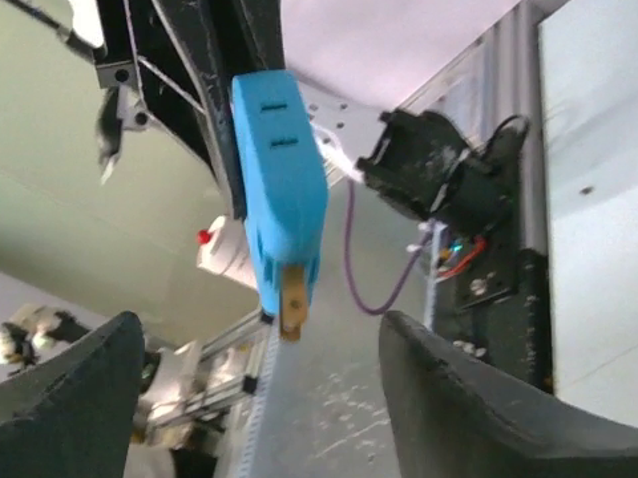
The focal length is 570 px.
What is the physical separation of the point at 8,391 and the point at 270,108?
9.4 cm

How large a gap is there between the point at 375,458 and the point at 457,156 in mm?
303

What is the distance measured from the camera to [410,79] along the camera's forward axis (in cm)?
86.4

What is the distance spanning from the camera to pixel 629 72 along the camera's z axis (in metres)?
0.528

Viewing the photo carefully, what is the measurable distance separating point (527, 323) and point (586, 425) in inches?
17.17

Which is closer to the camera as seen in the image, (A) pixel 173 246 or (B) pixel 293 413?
(B) pixel 293 413

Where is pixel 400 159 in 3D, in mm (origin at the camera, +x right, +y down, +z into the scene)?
(70, -69, 516)

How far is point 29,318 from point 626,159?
0.855 meters

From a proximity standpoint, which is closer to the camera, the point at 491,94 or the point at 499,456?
the point at 499,456

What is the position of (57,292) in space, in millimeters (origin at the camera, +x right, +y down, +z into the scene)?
(-999, 205, 2090)

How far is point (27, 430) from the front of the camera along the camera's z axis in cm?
7.8

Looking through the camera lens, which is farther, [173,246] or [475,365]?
[173,246]

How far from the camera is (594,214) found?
0.488 meters

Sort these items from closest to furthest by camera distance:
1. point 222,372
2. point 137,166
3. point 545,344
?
point 545,344 < point 222,372 < point 137,166

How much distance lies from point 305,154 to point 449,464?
7.7cm

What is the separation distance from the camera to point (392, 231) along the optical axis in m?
0.750

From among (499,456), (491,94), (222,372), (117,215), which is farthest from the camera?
(117,215)

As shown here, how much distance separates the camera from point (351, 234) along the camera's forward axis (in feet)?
2.782

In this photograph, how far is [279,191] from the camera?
0.138 metres

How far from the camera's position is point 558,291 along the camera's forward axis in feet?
1.579

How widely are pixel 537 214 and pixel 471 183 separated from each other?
66mm

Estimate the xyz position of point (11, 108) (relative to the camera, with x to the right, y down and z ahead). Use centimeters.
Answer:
(-77.6, -33.1, 137.2)

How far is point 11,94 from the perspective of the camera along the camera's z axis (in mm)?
1337
